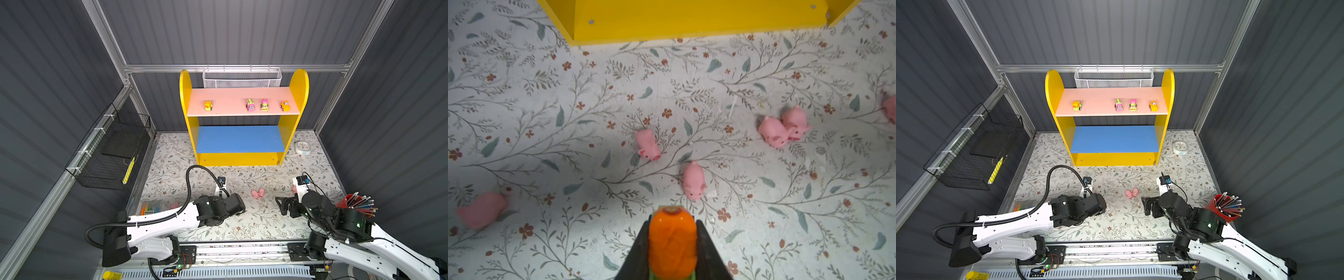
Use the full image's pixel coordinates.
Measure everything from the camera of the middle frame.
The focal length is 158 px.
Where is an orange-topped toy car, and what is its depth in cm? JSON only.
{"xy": [672, 244], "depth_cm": 7.8}
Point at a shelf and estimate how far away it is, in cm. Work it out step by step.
Pixel: (690, 19)
Endpoints: (553, 22), (836, 22)
Size in pixels = 836 - 553 = 283 px
Actual size ≈ 50.6 cm
Distance = focal length × actual size / size in pixels = 158 × 50.6 / 283 = 28.3 cm
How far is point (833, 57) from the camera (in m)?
0.294
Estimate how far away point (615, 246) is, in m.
0.216
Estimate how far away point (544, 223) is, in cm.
22.1
